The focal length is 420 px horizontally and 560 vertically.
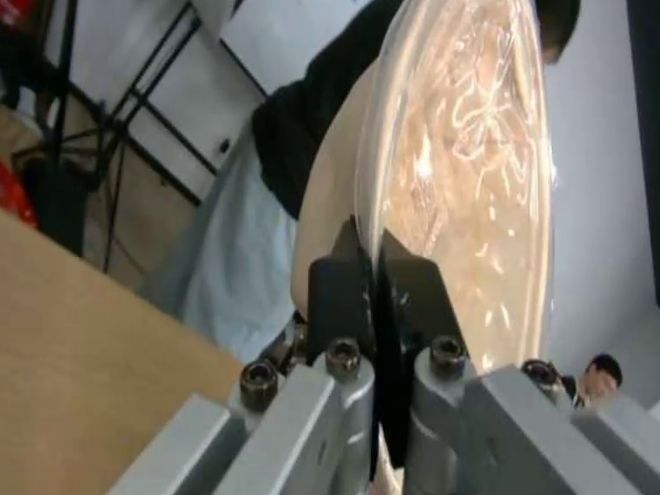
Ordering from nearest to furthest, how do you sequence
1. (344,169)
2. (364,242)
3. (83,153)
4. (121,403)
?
(364,242)
(344,169)
(121,403)
(83,153)

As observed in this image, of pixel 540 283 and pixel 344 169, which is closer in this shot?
pixel 344 169

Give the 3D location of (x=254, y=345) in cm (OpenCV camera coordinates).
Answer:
(-19.2, 18.3, 106.2)

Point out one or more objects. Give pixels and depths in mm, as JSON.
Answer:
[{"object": "bowl", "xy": [468, 154], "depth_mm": 200}]

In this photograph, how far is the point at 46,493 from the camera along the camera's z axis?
0.340 meters

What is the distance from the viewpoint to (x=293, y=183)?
101.5 centimetres

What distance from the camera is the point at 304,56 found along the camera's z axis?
237.3 centimetres

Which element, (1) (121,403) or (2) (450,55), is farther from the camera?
(1) (121,403)

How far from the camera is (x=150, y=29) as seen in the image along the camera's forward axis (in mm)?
2368

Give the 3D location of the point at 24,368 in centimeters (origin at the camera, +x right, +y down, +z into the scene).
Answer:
(-28.2, 8.4, 38.4)

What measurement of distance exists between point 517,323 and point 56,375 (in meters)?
0.415

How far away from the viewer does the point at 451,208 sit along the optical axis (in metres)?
0.197

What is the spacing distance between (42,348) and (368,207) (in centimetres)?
41.1

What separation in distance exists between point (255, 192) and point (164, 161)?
67.93 inches

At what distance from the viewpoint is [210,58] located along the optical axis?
2376 millimetres

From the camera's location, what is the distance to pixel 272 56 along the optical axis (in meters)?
2.327

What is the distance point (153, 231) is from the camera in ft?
7.246

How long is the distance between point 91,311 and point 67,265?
0.055m
